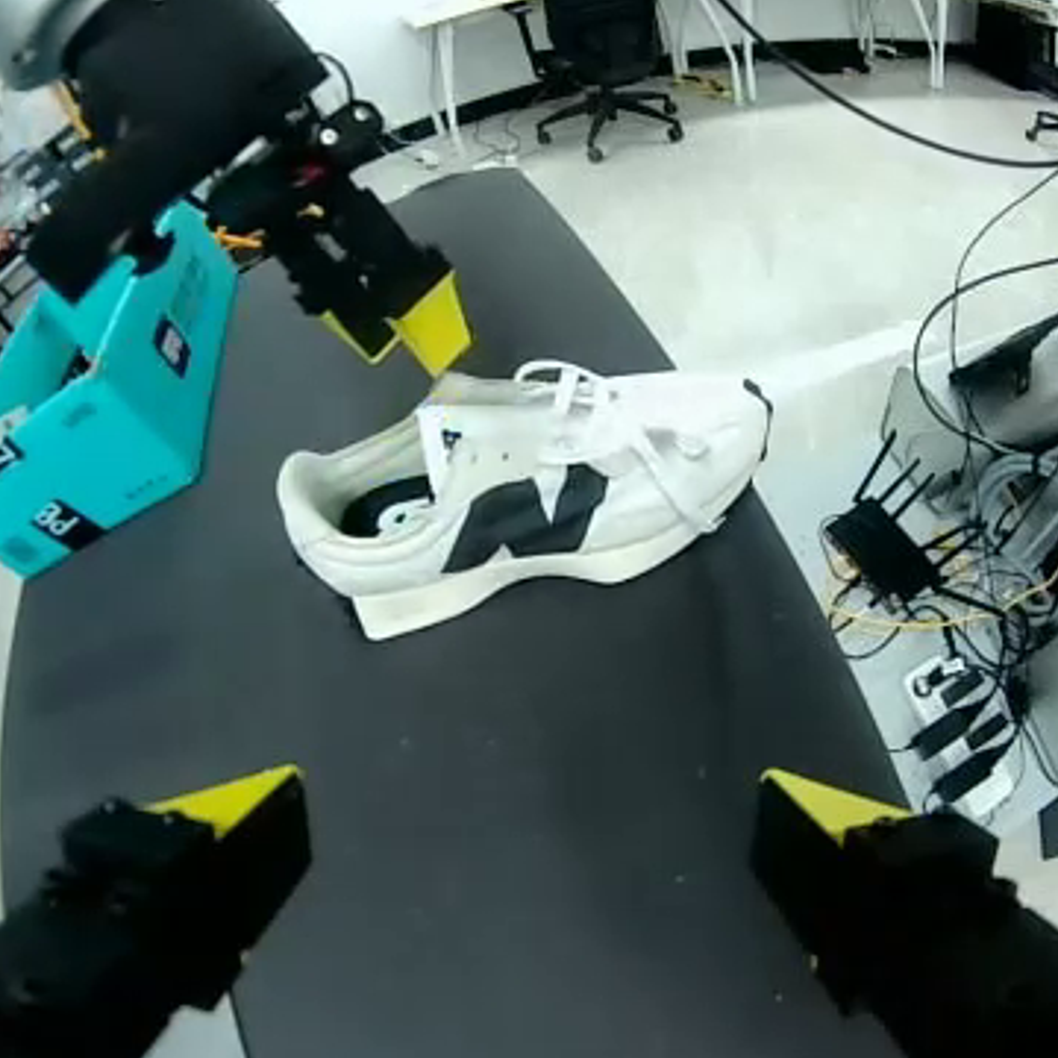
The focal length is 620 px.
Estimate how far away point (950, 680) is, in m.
0.798
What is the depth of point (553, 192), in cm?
205.3
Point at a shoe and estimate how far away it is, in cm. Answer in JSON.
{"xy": [539, 489], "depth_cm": 32.2}
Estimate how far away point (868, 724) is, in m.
0.285
